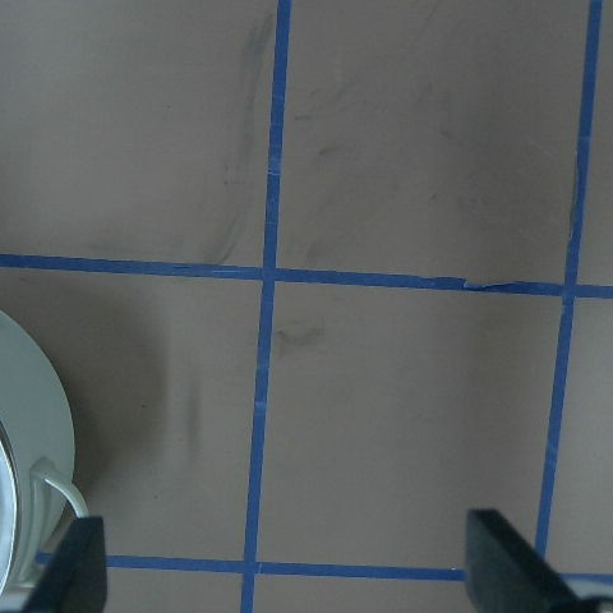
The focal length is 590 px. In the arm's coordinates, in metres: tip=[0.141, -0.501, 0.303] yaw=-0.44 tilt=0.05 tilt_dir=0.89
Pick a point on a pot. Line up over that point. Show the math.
Pot: pixel (18, 385)
Spot straight below the gripper: (248, 364)
Offset right in the picture ≈ -0.148 m
Offset up in the picture ≈ 0.003 m
Picture right, in the arm's axes = (cos(yaw), sin(yaw)) = (cos(-0.44), sin(-0.44)) = (0.905, -0.426)
Picture up, in the arm's axes = (-sin(yaw), cos(yaw)) = (0.426, 0.905)
Move = offset right × picture right + offset up × picture up = -0.148 × (0.905, -0.426) + 0.003 × (0.426, 0.905) = (-0.133, 0.066) m
New position = tip + move = (0.141, -0.501) + (-0.133, 0.066) = (0.008, -0.435) m
Length of the move = √((-0.133)² + 0.066²) = 0.148 m
Lined up before moving (within 0.02 m)? 0.148 ≥ 0.02, so no
